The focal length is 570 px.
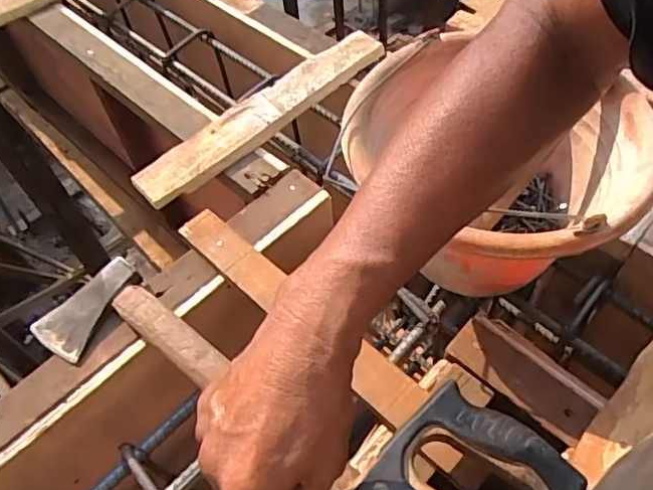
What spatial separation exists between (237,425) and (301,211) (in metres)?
0.32

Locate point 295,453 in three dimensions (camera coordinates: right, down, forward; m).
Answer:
(-0.015, 0.103, 0.284)

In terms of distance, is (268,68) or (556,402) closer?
(556,402)

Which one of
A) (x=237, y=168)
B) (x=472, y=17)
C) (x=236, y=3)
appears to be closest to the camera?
(x=237, y=168)

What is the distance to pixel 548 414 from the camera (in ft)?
1.47

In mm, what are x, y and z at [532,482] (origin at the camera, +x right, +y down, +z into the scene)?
(134, 153, 369)

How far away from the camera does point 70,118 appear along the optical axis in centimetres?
120.8

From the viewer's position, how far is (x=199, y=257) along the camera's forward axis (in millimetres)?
555

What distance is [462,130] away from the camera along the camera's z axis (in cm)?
30.0

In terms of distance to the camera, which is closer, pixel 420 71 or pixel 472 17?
pixel 420 71

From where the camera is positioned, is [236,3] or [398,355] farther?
[236,3]

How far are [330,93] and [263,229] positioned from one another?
211 millimetres

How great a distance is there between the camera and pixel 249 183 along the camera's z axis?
606mm

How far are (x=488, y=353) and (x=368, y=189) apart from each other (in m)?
0.23

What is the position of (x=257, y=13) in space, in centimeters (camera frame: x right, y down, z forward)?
(-9.6, -32.4, 78.9)

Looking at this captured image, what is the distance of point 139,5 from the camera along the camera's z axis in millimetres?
904

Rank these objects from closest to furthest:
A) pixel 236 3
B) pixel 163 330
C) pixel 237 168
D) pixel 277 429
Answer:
pixel 277 429, pixel 163 330, pixel 237 168, pixel 236 3

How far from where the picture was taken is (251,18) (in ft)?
2.57

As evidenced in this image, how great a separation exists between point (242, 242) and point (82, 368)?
0.583 feet

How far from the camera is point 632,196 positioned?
0.42 metres

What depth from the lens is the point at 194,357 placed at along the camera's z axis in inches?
18.95

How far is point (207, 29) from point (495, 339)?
61.7 centimetres
